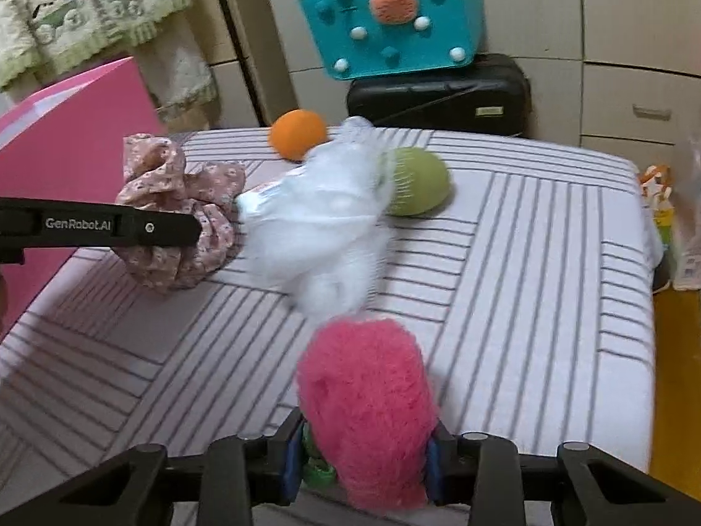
**Scanning the photo bottom row first and moving up, which gets encountered later, the fluffy pink plush at (367, 403) or the green soft ball at (422, 180)? Answer in JSON.**
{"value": "the green soft ball"}

**If I tell someone to run a cable straight from the camera to one object, which needs more cable, the fluffy pink plush at (367, 403) or the green soft ball at (422, 180)? Answer in JSON.**
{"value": "the green soft ball"}

**Viewed upside down, would the green soft ball at (422, 180) look lower in the photo than the fluffy pink plush at (367, 403)? Answer in JSON.**
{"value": "yes"}

